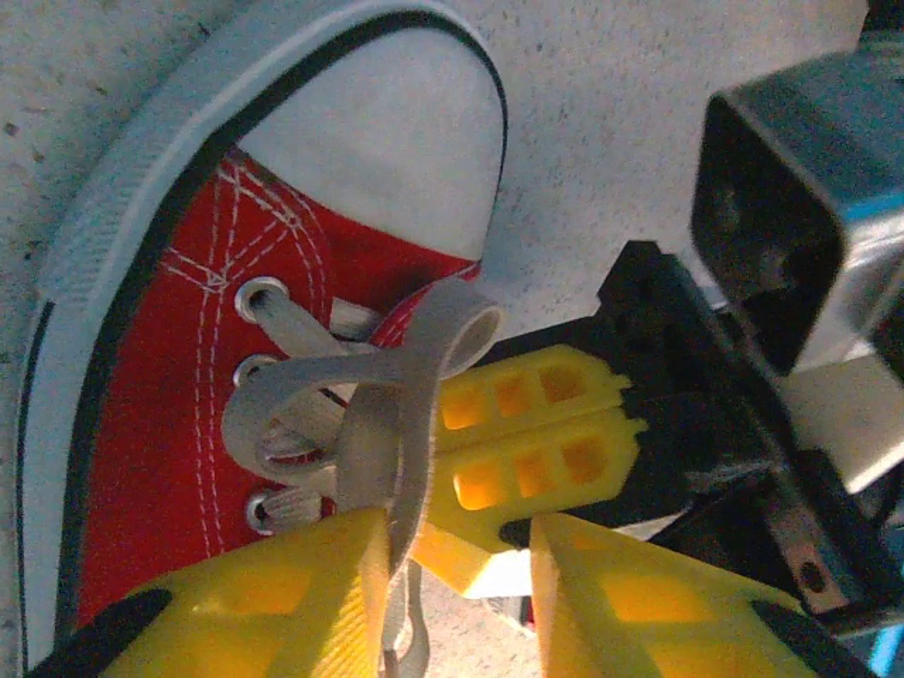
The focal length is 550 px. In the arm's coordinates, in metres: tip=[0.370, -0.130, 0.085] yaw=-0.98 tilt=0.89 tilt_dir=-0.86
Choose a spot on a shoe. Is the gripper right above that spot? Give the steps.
Shoe: pixel (315, 158)
Where the gripper would land: (332, 465)
Gap right in the picture ≈ 0.003 m
Gap up in the picture ≈ 0.060 m
Picture right, in the arm's axes = (cos(yaw), sin(yaw)) = (cos(-0.98), sin(-0.98)) = (0.557, -0.830)
Picture up, in the arm's axes = (-sin(yaw), cos(yaw)) = (0.830, 0.557)
Move = gap right × picture right + gap up × picture up = 0.003 × (0.557, -0.830) + 0.060 × (0.830, 0.557) = (0.051, 0.031) m
Goal = tip + move = (0.370, -0.130) + (0.051, 0.031) = (0.421, -0.099) m
Length of the move = √(0.051² + 0.031²) = 0.060 m
Lined up (within 0.02 m)? 0.060 ≥ 0.02, so no
